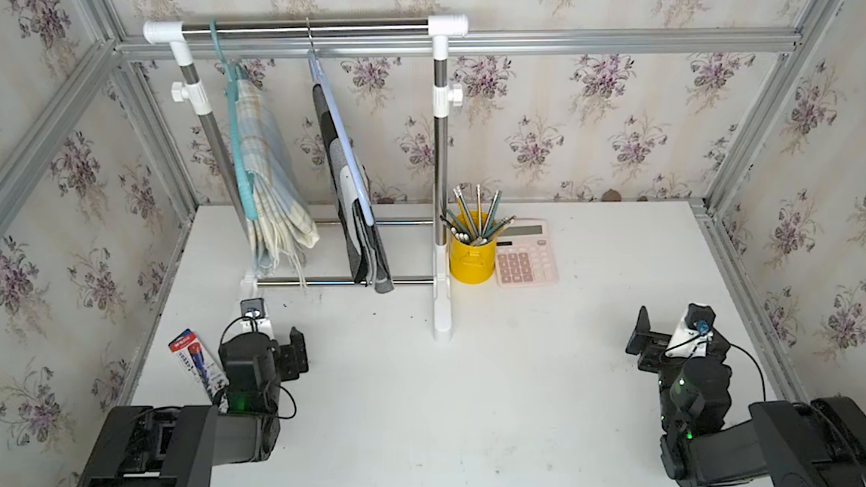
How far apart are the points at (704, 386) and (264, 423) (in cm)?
55.7
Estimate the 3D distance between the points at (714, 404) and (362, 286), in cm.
55.3
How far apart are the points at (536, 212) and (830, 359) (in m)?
0.605
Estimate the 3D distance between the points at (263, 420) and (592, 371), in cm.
58.9
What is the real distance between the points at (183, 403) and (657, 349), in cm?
76.8
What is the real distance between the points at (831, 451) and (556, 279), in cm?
60.1
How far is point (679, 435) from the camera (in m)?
0.726
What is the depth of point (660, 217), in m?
1.231
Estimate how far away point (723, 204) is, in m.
1.251
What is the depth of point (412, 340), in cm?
104.0
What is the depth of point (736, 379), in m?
0.966
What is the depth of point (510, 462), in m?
0.868
